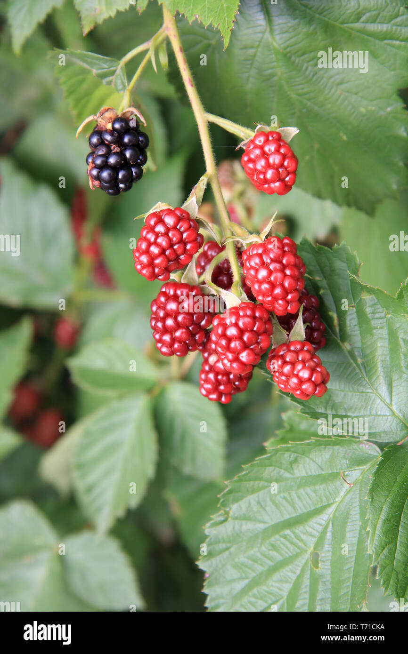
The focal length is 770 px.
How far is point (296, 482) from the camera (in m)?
0.240
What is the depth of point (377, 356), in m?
0.231
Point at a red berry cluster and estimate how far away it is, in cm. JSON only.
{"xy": [238, 320], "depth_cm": 19.4}
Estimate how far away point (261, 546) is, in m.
0.241
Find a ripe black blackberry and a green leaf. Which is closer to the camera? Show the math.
Ripe black blackberry: at (116, 152), depth ≈ 20.8 cm
Green leaf: at (293, 531), depth ≈ 24.1 cm
Compare the depths: 20.8 < 24.1
Answer: ripe black blackberry
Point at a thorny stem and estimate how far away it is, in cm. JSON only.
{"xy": [202, 135], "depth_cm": 21.1}
